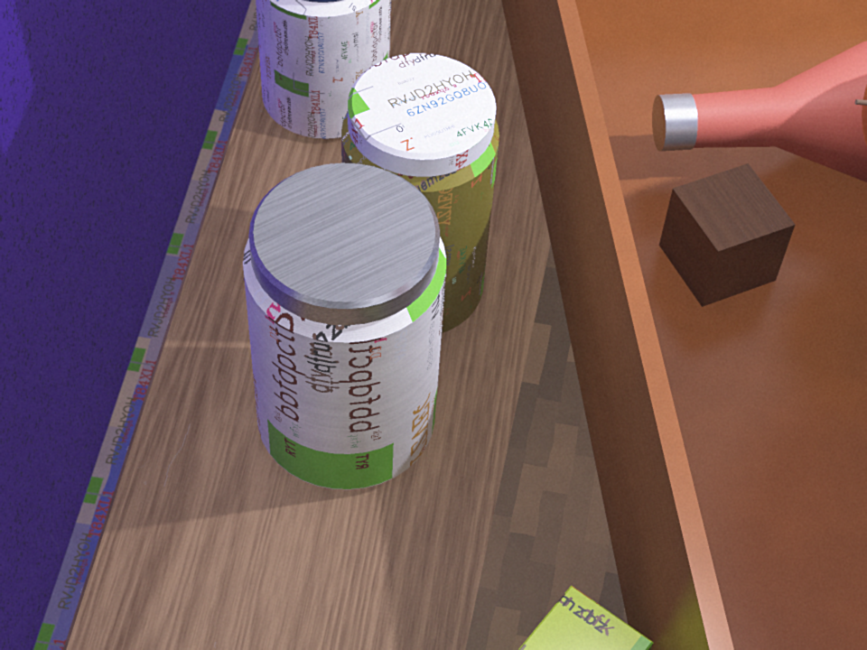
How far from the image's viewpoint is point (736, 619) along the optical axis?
696 mm

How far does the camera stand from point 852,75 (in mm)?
813

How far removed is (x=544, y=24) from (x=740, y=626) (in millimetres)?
322

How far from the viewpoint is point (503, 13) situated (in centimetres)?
93.6

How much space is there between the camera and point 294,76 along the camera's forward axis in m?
0.83

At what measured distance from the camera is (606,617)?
2.133ft

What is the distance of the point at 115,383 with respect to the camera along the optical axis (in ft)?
4.99

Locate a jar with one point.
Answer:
(345, 323)

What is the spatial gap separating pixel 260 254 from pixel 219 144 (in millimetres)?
1145

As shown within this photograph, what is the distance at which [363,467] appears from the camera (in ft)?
2.33

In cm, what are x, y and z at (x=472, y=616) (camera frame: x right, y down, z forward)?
(1.8, 13.1, 69.5)

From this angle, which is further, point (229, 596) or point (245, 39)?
point (245, 39)

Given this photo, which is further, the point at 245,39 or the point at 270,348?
the point at 245,39

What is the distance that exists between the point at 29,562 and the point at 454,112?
78.2 centimetres

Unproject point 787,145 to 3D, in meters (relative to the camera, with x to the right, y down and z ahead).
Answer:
(0.189, -0.096, 0.829)

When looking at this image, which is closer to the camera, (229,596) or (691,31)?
(229,596)

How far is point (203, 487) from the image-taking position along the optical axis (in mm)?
730

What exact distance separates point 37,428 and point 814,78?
743mm
